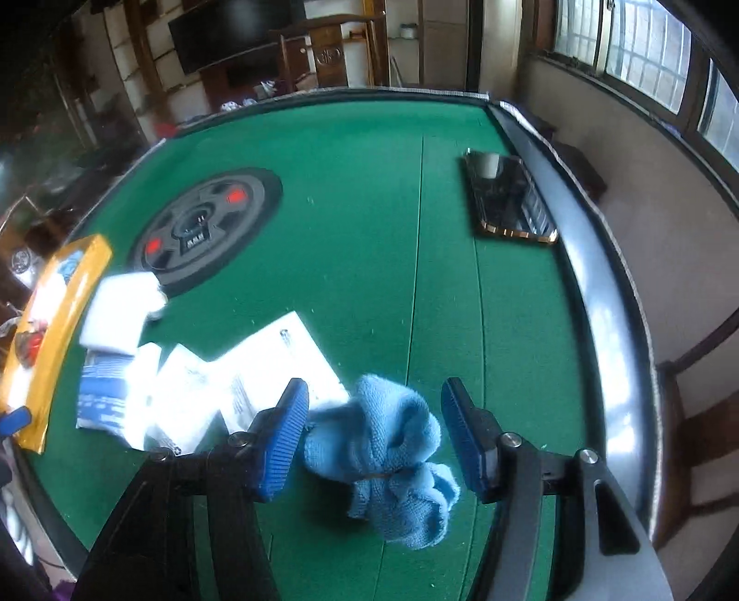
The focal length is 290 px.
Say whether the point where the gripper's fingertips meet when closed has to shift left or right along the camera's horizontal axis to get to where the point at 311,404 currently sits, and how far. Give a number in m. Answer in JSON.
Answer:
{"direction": "left", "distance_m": 0.035}

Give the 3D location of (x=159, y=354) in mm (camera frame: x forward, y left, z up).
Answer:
(184, 173, -34)

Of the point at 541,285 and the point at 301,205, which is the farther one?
the point at 301,205

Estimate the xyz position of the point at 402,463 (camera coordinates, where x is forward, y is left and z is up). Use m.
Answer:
(0.108, -0.013, -0.063)

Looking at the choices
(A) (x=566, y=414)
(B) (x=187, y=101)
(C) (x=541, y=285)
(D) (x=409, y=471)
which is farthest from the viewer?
(B) (x=187, y=101)

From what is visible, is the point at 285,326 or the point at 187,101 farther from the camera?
the point at 187,101

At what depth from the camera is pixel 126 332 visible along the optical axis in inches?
6.06

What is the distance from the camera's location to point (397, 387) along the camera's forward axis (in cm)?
12.7

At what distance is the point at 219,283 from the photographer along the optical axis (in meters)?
0.22

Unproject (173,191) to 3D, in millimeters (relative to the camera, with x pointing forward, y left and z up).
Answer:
(333, 306, 188)

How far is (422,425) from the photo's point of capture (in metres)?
0.11

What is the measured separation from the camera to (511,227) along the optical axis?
217 mm

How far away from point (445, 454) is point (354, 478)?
5.5 cm

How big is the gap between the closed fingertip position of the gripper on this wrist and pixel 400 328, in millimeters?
63

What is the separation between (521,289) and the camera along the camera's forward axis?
7.56 inches

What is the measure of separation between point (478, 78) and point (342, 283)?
1916mm

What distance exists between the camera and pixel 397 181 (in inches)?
10.73

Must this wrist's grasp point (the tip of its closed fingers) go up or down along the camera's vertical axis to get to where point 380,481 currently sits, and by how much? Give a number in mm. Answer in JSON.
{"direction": "down", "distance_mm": 35}

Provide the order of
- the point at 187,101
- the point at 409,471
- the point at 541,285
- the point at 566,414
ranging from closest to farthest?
the point at 409,471, the point at 566,414, the point at 541,285, the point at 187,101

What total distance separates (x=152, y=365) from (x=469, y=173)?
13.57 inches

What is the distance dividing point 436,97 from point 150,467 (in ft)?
2.10

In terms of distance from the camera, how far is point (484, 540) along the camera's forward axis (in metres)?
0.11

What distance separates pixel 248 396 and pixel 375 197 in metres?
0.21

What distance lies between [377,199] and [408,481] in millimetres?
236

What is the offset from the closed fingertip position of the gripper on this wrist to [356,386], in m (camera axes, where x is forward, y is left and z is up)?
(0.035, 0.010, -0.006)

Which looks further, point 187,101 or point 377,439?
point 187,101

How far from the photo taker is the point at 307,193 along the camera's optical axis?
0.901ft
